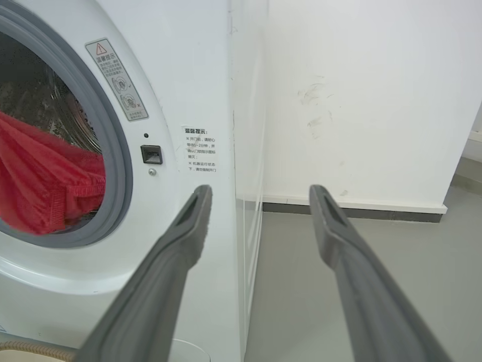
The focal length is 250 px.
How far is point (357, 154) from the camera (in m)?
0.859
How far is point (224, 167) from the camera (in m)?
0.260
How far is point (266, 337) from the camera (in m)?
0.565
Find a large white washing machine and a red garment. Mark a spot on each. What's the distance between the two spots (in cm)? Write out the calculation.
Large white washing machine: at (145, 82), depth ≈ 24.6 cm
Red garment: at (42, 176), depth ≈ 31.9 cm
Difference across the image ≈ 19.5 cm
Depth difference = 31.9 - 24.6 = 7.3 cm
Straight-line distance = sqrt(difference across the image^2 + depth difference^2) = sqrt(19.5^2 + 7.3^2) = 20.8 cm
